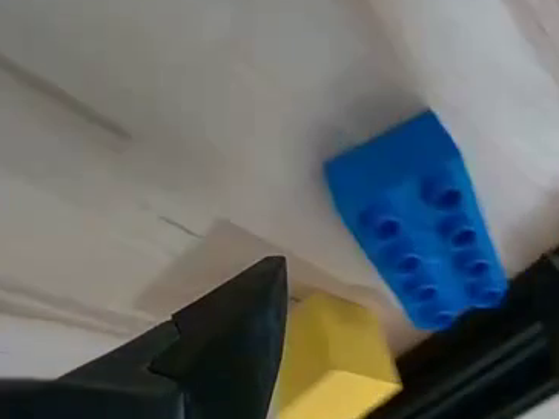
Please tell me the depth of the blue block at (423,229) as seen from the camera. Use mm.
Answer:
Looks like 121 mm.
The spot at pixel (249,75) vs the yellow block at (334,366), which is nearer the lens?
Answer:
I'd say the spot at pixel (249,75).
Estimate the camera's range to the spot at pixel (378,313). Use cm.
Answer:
About 17.8 cm from the camera.
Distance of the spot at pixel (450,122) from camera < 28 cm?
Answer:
Yes.
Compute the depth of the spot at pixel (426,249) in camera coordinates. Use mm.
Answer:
125 mm.
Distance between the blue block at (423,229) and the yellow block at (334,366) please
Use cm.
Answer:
About 5.2 cm.
